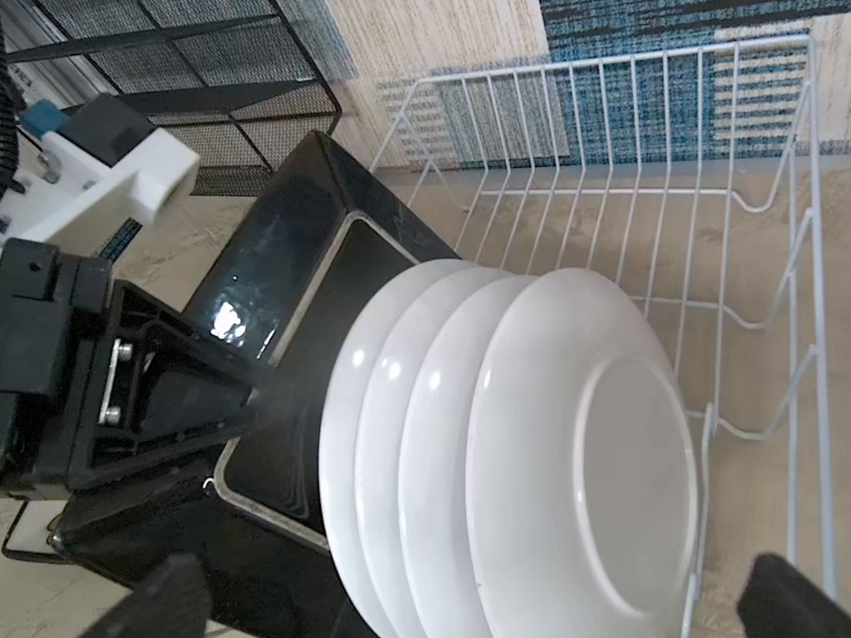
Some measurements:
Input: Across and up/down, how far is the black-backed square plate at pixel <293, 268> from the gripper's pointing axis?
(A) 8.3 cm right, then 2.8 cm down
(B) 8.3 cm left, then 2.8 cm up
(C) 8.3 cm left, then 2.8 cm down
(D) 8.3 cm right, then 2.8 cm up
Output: C
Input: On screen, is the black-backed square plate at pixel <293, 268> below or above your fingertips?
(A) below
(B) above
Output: B
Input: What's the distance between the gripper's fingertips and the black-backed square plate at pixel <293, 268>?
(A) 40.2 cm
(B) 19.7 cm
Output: B
